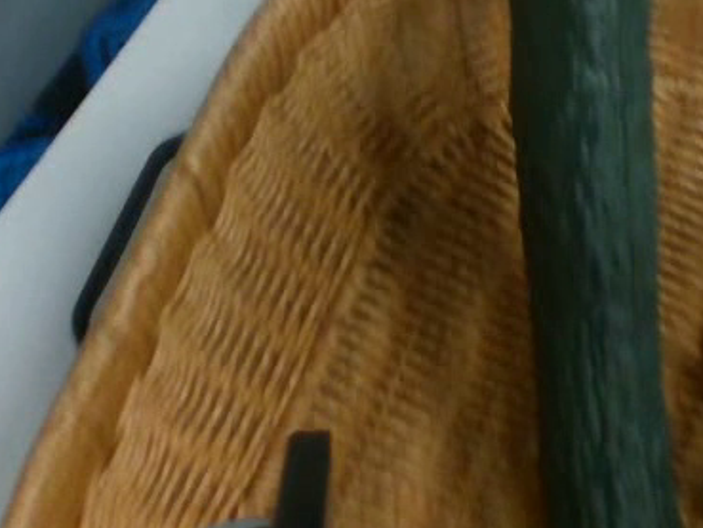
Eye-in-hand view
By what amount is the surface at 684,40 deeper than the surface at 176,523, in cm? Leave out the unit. 5.2
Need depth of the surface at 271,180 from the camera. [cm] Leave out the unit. 33.5
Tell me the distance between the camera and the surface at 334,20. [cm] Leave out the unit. 34.2
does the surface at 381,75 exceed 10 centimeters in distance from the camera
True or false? True
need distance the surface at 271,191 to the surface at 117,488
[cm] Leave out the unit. 9.3
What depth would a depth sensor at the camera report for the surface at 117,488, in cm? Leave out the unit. 30.6
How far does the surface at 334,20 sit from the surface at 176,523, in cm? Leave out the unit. 15.1
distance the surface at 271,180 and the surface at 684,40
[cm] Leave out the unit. 13.8
